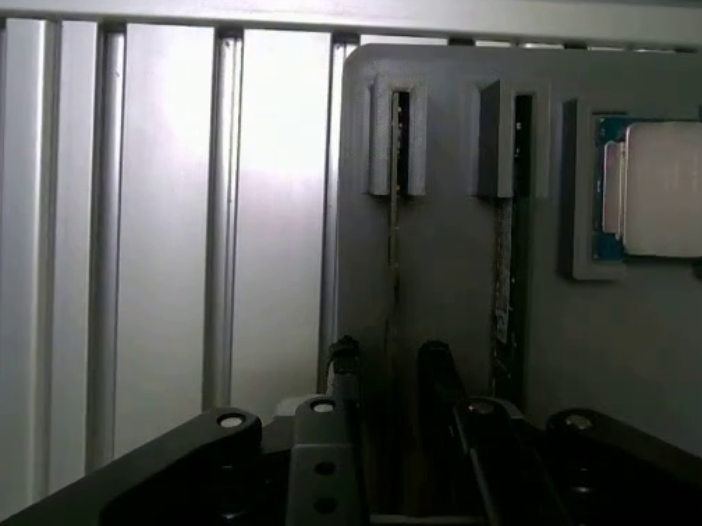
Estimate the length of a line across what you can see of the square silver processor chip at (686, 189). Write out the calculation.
Real size ≈ 4.2 cm
Opposite edges: (686, 121), (686, 258)
Apparent size = 258 - 121 = 137 px
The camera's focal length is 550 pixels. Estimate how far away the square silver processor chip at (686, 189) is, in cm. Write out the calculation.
Distance = focal length × real size / apparent size = 550 × 4.2 / 137 = 16.9 cm
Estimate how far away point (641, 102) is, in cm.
17.7
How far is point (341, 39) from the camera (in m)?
0.188
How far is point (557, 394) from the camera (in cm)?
18.0
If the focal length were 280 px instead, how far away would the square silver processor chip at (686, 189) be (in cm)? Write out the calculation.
Distance = focal length × real size / apparent size = 280 × 4.2 / 137 = 8.6 cm
